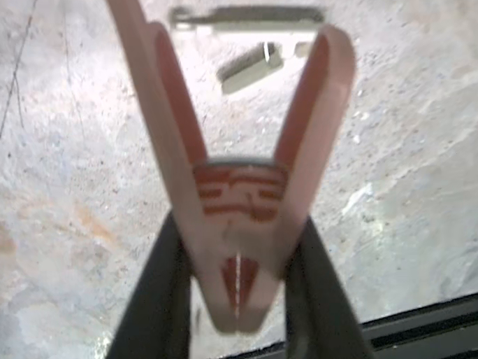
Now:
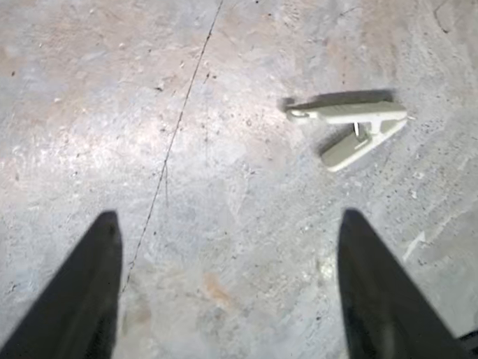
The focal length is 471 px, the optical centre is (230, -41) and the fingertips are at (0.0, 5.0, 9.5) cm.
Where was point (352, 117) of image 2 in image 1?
[256, 34]
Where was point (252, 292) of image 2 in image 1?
[141, 232]
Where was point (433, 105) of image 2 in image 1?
[382, 30]
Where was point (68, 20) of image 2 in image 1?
out of view
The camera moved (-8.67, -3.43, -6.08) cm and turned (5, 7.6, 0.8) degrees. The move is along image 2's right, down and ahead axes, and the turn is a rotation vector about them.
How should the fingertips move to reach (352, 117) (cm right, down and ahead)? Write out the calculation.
Match in image 1: (256, 34)
Lens distortion: small
Corrected for the turn = (256, 34) rotated by (-5, -7.6, -0.8) degrees = (195, 77)
Parallax in x = 195 − 352 = -157 px
Pixels from centre = 195 − 230 = -35 px
Depth = (focal length × move right − pixels from centre × move ahead) / parallax = (471 × (-8.67) − (-35) × (-6.08)) / (-157) = (-4083.57 − 212.8) / (-157) = -4296.37 / (-157) = 27.4 cm
Right of the camera ≈ 7.1 cm
Down from the camera ≈ 8.6 cm
From the fingertips = (right, down, depth) − fingertips = (7.1, 8.6, 27.4) − (0.0, 5.0, 9.5) = (7.1, 3.6, 17.9) cm
Between the fingers? no
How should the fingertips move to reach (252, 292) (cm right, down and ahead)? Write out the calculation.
Match in image 1: (141, 232)
Lens distortion: small
Corrected for the turn = (141, 232) rotated by (-5, -7.6, -0.8) degrees = (71, 303)
Parallax in x = 71 − 252 = -181 px
Pixels from centre = 71 − 230 = -159 px
Depth = (focal length × move right − pixels from centre × move ahead) / parallax = (471 × (-8.67) − (-159) × (-6.08)) / (-181) = (-4083.57 − 966.72) / (-181) = -5050.29 / (-181) = 27.9 cm
Right of the camera ≈ 1.3 cm
Down from the camera ≈ 18.5 cm
From the fingertips = (right, down, depth) − fingertips = (1.3, 18.5, 27.9) − (0.0, 5.0, 9.5) = (1.3, 13.5, 18.4) cm
Between the fingers? no
